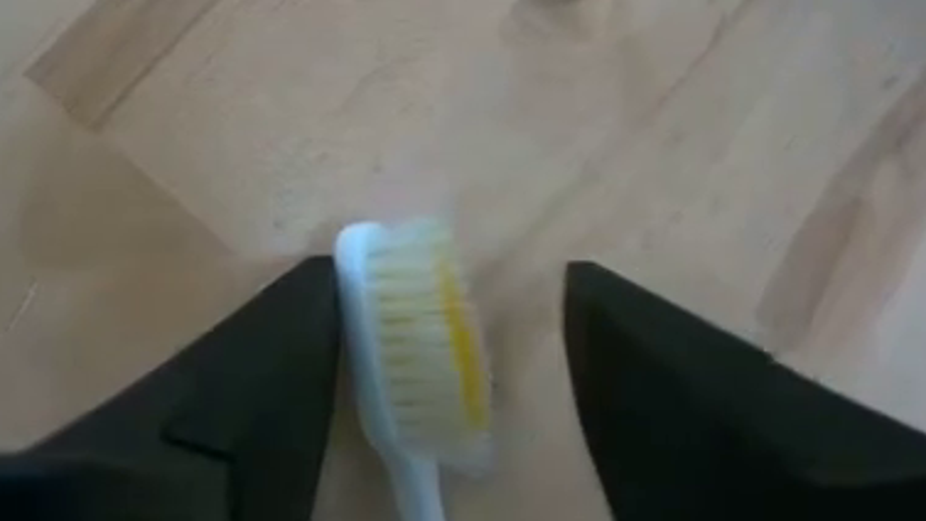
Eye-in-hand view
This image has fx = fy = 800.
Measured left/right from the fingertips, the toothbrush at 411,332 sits 0.6 cm to the left.
